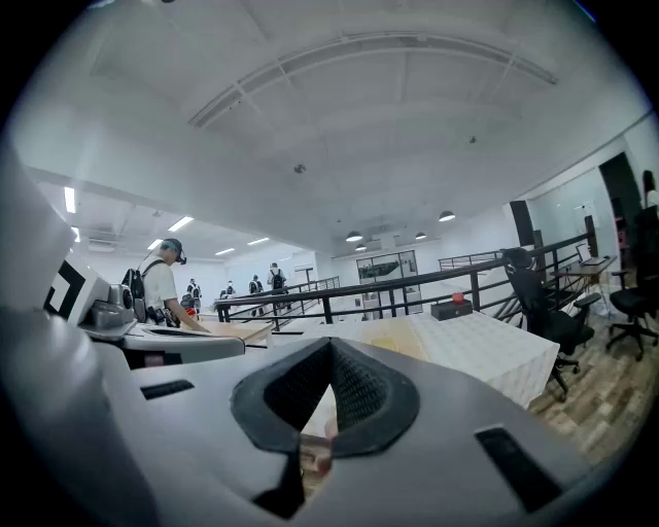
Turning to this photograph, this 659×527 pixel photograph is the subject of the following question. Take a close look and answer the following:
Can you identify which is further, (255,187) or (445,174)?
(445,174)

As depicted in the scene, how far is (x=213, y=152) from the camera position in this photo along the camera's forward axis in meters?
1.785

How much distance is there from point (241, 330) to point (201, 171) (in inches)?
89.64

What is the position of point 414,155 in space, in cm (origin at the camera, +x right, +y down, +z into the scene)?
(187.0, -238.9, 291.9)

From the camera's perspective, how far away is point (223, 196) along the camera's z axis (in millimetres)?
2099

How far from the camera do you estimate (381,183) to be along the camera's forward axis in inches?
150.40

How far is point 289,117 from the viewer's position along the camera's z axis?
1805mm

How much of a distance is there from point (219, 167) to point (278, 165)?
3.666 ft

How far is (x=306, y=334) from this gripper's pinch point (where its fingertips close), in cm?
106.2

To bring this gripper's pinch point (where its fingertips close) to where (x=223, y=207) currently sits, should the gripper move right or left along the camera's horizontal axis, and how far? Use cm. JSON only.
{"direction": "left", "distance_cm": 172.1}

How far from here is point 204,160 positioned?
5.537 feet

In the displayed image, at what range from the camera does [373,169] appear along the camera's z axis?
3272 mm

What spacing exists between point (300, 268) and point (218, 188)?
4.250 meters

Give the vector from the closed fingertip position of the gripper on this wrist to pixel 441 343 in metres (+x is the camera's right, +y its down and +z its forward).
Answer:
(0.509, 0.330, 0.476)

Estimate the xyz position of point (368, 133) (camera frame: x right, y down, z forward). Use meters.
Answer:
(0.642, -2.295, 2.311)

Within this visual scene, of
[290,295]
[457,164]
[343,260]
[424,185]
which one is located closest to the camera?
[290,295]

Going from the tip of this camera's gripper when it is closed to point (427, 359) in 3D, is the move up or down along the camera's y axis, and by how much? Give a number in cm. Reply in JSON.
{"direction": "down", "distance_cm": 34.1}

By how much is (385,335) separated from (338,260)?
6169mm

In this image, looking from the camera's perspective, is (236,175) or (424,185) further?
(424,185)

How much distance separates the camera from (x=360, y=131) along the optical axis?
2.257 metres

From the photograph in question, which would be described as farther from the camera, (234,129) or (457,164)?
(457,164)

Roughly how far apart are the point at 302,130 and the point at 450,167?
386.3cm

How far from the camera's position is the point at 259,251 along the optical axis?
6.076 meters

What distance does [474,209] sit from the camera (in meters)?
3.842

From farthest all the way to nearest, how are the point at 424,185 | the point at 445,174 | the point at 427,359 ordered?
the point at 424,185
the point at 445,174
the point at 427,359

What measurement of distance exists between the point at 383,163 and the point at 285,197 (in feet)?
7.956

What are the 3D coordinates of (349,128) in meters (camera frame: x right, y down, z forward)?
(0.292, -2.260, 2.177)
